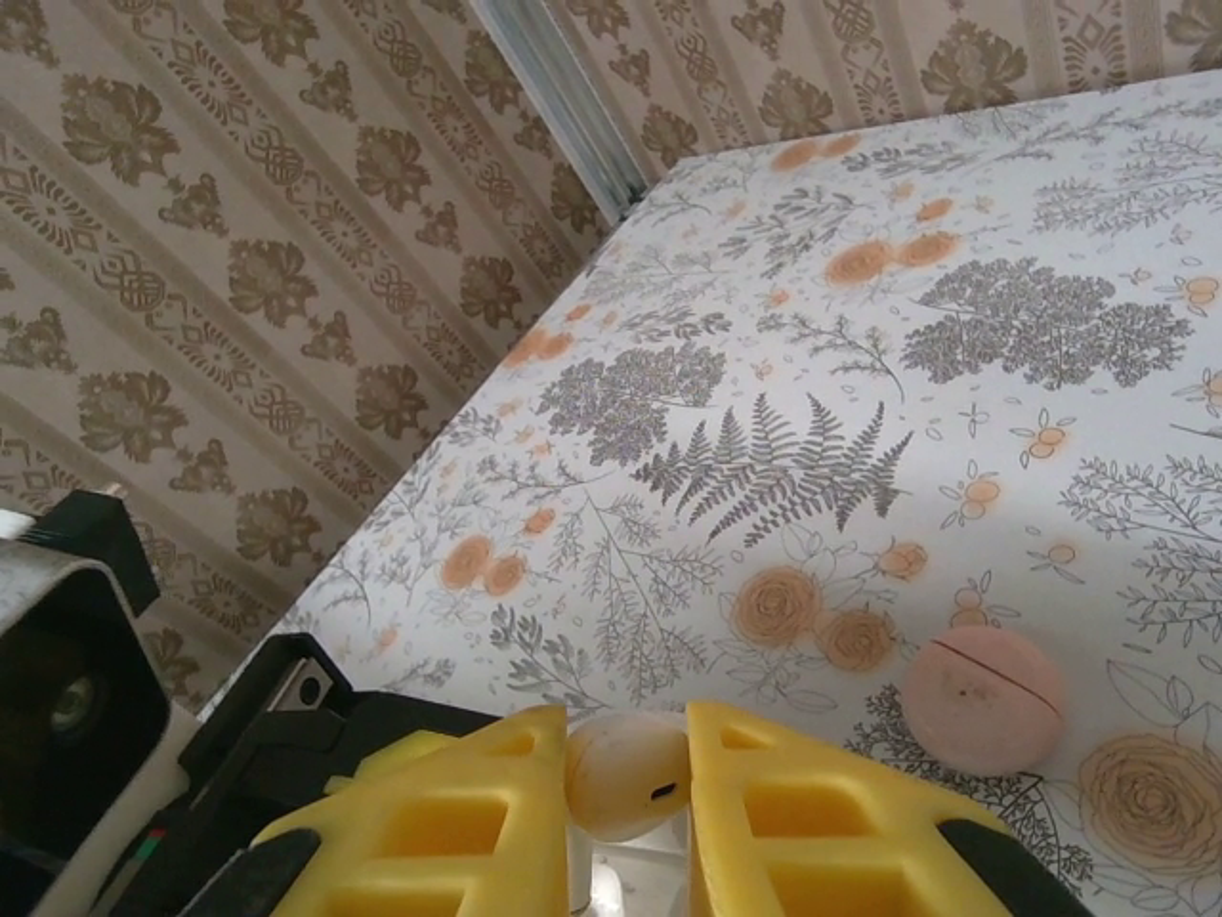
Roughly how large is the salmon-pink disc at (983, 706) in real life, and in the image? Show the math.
Physical size ≈ 4.9 cm
Endpoints: (983, 625), (983, 776)
Size in the image = 776 - 625 = 151 px
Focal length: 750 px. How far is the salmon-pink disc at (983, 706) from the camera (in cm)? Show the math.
Depth = focal length × physical size / size in the image = 750 × 4.9 / 151 = 24.3 cm
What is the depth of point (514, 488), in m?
0.495
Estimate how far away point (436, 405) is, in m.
0.691
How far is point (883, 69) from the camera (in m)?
0.526
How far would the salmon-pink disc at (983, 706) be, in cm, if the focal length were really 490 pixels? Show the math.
Depth = focal length × physical size / size in the image = 490 × 4.9 / 151 = 15.9 cm
